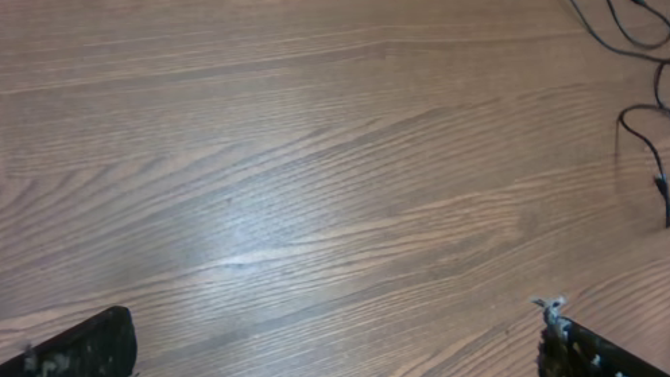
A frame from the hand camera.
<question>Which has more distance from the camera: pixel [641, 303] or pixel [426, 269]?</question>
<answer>pixel [641, 303]</answer>
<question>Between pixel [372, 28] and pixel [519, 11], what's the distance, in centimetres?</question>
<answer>26.1 centimeters</answer>
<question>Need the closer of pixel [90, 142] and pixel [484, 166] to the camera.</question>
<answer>pixel [90, 142]</answer>
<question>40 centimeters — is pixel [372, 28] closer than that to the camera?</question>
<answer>no</answer>
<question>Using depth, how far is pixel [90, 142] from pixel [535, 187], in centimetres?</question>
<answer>54.8 centimeters</answer>
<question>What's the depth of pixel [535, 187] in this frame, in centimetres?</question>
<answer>59.7 centimeters</answer>
